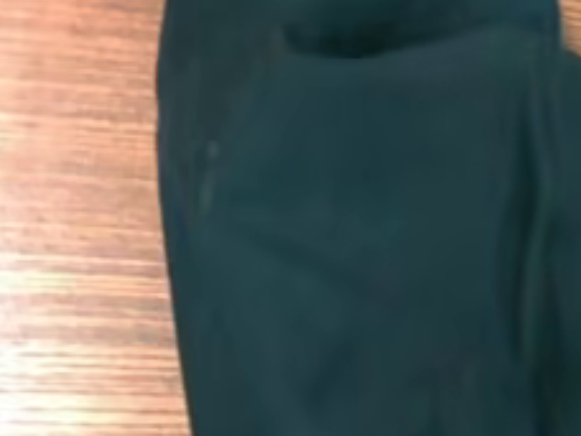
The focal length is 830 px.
- how far is the point at (431, 330) from the flat black cloth seen at (556, 368) in real life
- 4.0 centimeters.
- More than 11 centimeters between the camera and the point at (482, 103)?
- Yes.
- Let me know the depth of the flat black cloth seen at (556, 368).
- 23.7 centimeters.
- What's the distance to the point at (541, 391) from the camera position?
- 23.5 centimeters.
